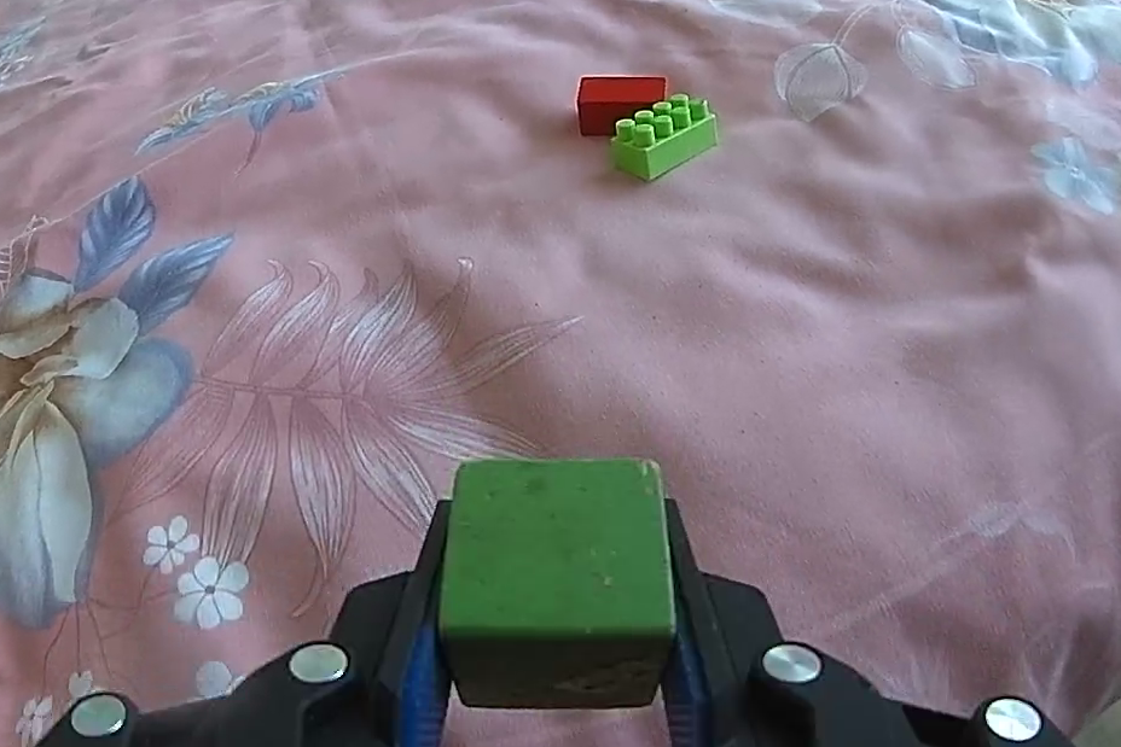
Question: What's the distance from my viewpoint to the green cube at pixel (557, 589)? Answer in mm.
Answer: 90 millimetres

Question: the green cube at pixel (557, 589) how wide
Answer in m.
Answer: 0.029 metres

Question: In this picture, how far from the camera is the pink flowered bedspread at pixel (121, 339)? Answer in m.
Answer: 0.275 metres

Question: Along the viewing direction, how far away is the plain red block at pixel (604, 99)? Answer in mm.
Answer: 314 millimetres

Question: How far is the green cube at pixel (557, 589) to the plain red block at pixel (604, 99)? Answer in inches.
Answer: 10.4 inches

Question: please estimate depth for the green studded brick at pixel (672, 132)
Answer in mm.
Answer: 292 millimetres

